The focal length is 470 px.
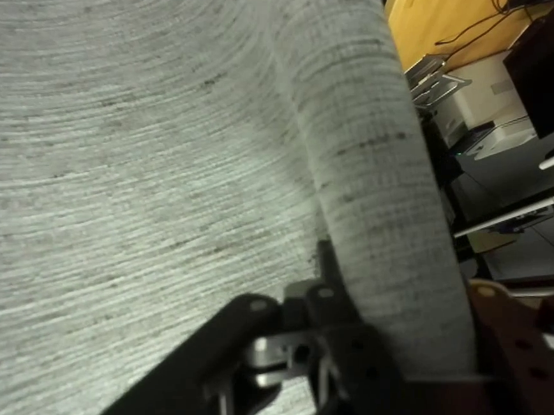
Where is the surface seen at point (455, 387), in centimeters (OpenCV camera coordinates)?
(3.6, 3.6, 9.3)

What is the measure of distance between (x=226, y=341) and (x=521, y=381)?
2.36 inches

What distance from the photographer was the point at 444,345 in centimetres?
11.3

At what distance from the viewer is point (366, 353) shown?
3.70 inches

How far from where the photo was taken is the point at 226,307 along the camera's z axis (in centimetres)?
11.9

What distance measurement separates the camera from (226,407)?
0.103 metres

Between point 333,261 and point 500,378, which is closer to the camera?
point 500,378

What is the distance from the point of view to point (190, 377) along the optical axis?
3.70 inches

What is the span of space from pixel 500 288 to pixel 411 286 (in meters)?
0.030

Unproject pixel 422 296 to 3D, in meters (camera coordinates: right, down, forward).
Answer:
(0.036, 0.022, 0.116)

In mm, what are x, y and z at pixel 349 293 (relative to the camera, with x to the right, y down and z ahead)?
(19, 23, 125)

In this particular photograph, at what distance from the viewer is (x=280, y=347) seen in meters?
0.117

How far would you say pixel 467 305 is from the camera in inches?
4.66

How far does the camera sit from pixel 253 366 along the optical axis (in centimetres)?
11.6

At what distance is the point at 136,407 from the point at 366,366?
44 mm

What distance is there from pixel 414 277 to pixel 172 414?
0.065 metres

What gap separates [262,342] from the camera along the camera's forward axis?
0.370ft

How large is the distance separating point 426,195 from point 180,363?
7.4 cm
